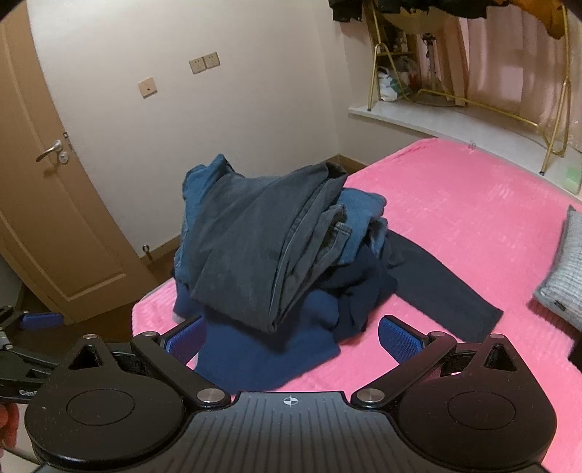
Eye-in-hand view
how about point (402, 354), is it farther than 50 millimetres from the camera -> Yes
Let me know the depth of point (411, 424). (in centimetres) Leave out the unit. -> 4
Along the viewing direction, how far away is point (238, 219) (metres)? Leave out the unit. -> 0.37
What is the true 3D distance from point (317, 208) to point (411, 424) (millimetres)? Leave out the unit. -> 332
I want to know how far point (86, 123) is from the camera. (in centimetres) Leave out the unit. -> 109
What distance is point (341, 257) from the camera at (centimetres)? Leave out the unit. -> 39
